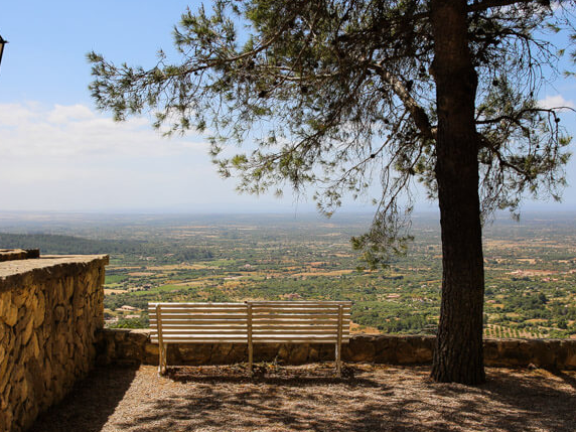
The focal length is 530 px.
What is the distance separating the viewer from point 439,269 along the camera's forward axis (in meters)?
18.3

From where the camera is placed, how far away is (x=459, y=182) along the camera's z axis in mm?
5045

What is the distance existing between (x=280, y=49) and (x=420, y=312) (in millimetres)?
6069

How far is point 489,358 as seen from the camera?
5821 mm

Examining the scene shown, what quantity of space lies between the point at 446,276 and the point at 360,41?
2.58m

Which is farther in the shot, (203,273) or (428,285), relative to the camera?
(203,273)

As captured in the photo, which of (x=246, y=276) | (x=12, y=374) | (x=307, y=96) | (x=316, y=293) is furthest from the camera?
(x=246, y=276)

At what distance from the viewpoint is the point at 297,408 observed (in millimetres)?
4246

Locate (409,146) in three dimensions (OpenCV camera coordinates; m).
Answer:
(1.47, -0.85, 6.48)

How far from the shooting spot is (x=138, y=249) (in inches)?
1417

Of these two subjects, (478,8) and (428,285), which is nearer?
(478,8)

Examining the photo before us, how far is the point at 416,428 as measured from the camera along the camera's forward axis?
375 cm

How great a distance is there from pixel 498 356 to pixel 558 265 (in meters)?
17.1

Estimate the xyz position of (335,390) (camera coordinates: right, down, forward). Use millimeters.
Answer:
(428, 1564, 4768)

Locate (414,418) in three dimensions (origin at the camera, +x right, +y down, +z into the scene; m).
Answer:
(0.94, 1.51, 3.98)

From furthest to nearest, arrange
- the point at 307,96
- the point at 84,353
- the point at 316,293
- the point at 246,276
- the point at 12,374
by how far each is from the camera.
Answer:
the point at 246,276
the point at 316,293
the point at 307,96
the point at 84,353
the point at 12,374

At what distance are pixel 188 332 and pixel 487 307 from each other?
24.0 ft

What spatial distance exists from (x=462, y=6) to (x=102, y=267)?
444cm

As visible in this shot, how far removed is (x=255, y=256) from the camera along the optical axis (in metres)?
31.5

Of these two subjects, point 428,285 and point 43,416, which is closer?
point 43,416

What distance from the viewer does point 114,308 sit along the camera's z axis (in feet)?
33.5

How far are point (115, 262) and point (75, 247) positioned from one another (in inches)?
252

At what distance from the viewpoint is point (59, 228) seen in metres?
67.4
